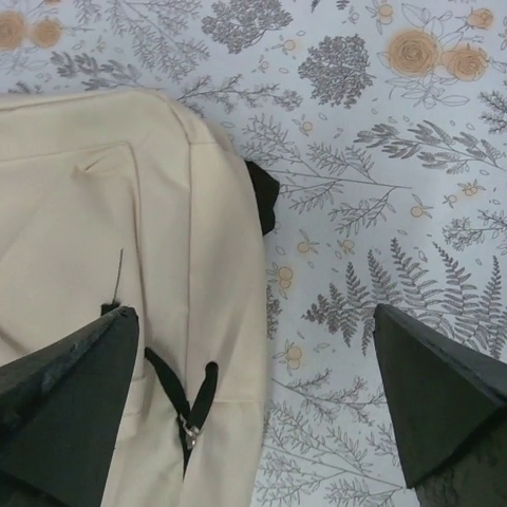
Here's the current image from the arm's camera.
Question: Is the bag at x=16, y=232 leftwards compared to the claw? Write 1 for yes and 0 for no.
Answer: 1

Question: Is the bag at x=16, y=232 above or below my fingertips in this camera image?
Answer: above

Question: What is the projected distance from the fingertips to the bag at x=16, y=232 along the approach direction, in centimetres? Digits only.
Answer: 12.2

